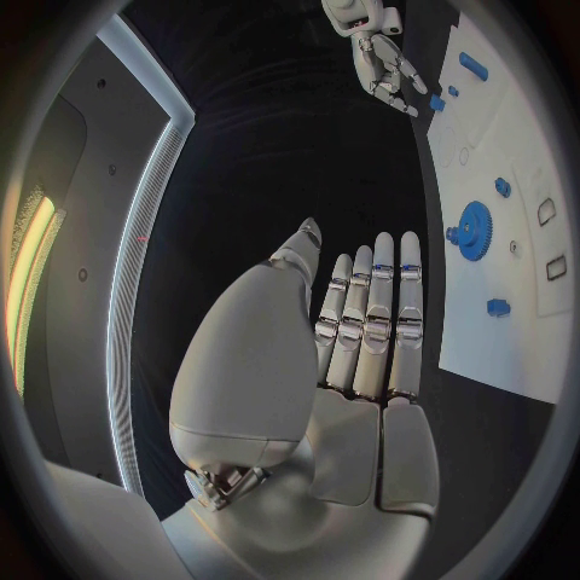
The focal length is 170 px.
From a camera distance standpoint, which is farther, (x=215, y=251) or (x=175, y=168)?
(x=175, y=168)

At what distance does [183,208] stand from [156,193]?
36.9 cm

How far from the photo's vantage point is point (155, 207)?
1008mm

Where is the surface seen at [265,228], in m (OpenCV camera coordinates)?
(-0.137, -0.245, 0.784)

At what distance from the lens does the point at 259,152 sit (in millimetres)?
883

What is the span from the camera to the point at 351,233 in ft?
2.190

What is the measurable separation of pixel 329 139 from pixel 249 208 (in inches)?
21.76

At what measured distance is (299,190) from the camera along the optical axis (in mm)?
766

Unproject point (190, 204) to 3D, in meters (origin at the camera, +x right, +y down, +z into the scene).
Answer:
(-0.732, -0.493, 0.981)

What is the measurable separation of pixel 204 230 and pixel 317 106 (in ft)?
3.255

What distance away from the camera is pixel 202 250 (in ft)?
2.904

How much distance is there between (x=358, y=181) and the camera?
2.261 feet

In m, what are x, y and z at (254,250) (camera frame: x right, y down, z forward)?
(-0.189, -0.158, 0.785)

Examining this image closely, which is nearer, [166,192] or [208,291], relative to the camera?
[208,291]

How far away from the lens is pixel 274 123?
898 mm

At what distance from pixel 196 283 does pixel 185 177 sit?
0.804m

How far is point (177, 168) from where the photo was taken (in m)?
1.123

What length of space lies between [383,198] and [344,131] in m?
0.436

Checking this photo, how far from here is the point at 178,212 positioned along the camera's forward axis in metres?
1.007

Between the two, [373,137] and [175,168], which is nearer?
[373,137]

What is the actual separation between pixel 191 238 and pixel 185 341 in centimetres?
51.7
